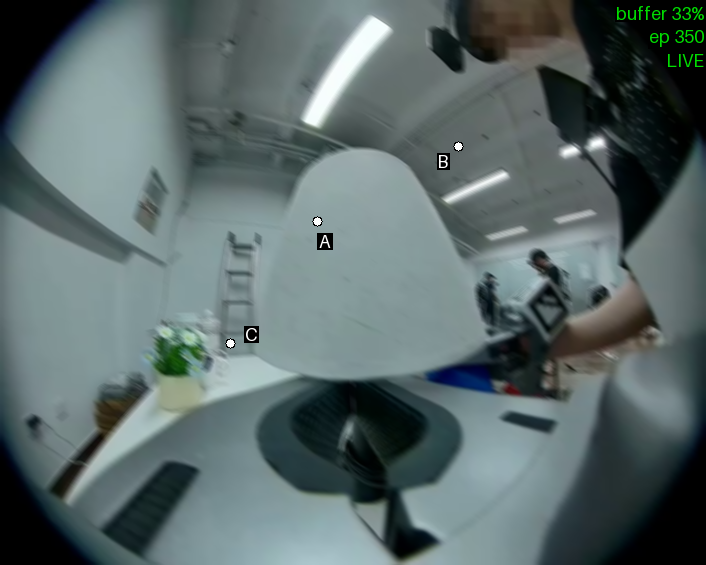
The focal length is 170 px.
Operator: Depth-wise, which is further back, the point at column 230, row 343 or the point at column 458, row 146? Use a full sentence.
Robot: Comparing the point at column 230, row 343 with the point at column 458, row 146, the object at greater depth is the point at column 458, row 146.
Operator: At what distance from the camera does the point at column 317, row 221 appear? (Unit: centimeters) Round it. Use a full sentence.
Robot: The camera is separated from the point at column 317, row 221 by 10 centimeters.
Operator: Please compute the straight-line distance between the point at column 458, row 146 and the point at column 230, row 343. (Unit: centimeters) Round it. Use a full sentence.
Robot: The distance separating the point at column 458, row 146 and the point at column 230, row 343 is roughly 488 centimeters.
